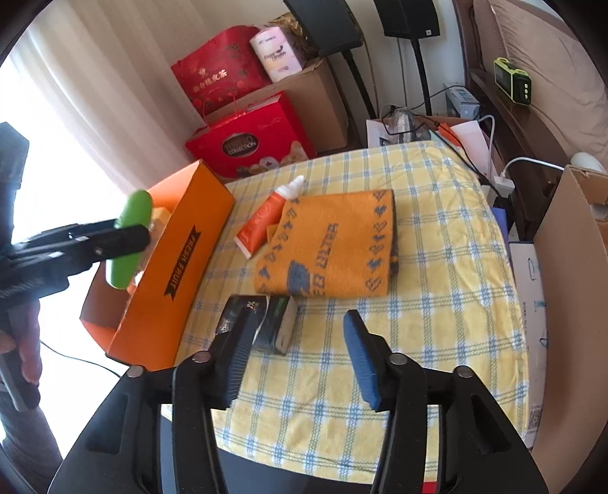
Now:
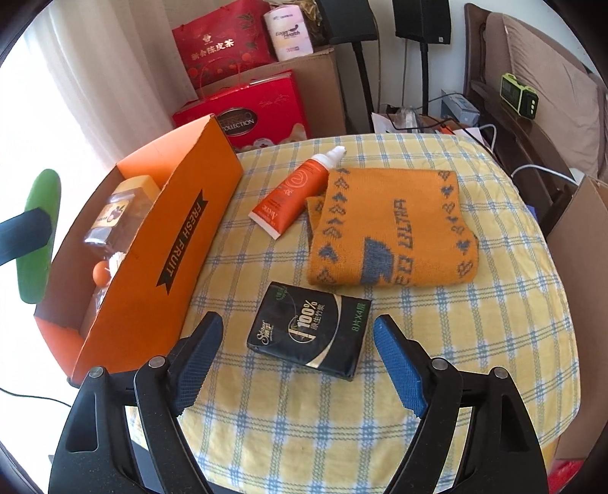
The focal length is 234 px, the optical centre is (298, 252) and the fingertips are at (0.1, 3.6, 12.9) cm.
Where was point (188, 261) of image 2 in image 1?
[188, 277]
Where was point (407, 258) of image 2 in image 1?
[320, 276]
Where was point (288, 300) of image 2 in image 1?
[240, 305]
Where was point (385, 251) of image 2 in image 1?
[304, 271]
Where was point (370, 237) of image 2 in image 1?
[294, 260]
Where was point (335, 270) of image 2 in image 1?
[269, 285]
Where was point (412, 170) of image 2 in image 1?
[353, 193]
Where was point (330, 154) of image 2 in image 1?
[291, 185]
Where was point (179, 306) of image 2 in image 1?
[182, 309]
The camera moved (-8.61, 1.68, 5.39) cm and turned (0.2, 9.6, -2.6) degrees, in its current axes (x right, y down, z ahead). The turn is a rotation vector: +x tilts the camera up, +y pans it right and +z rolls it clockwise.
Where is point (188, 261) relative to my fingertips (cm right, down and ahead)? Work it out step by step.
Same point in image 1: (188, 277)
Lens distortion: too large to triangulate
Estimated depth ~ 18.7 cm
Right of the camera ~ -9.5 cm
Down from the camera ~ 0.8 cm
From the fingertips = (right, down, depth) - fingertips = (-9.5, 0.8, 18.7) - (0.1, 3.6, 12.9) = (-9.6, -2.8, 5.8) cm
Between the fingers? no
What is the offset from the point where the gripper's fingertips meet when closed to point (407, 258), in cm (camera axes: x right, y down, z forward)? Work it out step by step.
Same point in image 1: (320, 276)
Lens distortion: small
Without the rotation = (320, 276) rotated by (-0.2, -9.6, 2.6) degrees = (280, 277)
Disparity in x = 280 - 407 = -127 px
Pixels from centre = 280 - 298 = -18 px
Depth = (focal length * move right - pixels from centre * move ahead) / disparity = (234 * (-8.61) - (-18) * 5.39) / (-127) = (-2014.74 - (-97.02)) / (-127) = -1917.72 / (-127) = 15.1 cm
Right of the camera ~ 7.7 cm
Down from the camera ~ 0.4 cm
From the fingertips = (right, down, depth) - fingertips = (7.7, 0.4, 15.1) - (0.1, 3.6, 12.9) = (7.6, -3.2, 2.2) cm
Between the fingers? no
